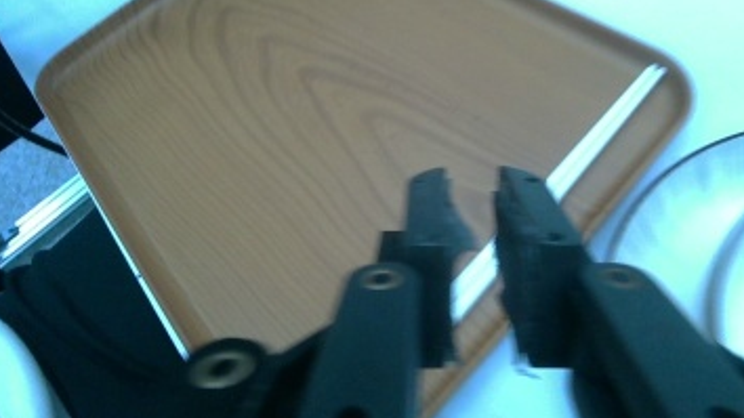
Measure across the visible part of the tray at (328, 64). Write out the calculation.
Physical span ≈ 30.4 cm
Edges: (97, 202), (577, 16)
Apparent span = √((577 - 97)² + (202 - 16)²) = 515 px
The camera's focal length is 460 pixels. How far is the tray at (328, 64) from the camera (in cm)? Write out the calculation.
Depth = focal length · physical span / apparent span = 460 · 30.4 / 515 = 27.2 cm
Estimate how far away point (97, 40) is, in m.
0.354
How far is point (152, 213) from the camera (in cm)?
26.3
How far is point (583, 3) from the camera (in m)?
0.281
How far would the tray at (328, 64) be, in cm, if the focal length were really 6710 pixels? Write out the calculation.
Depth = focal length · physical span / apparent span = 6710 · 30.4 / 515 = 396.1 cm
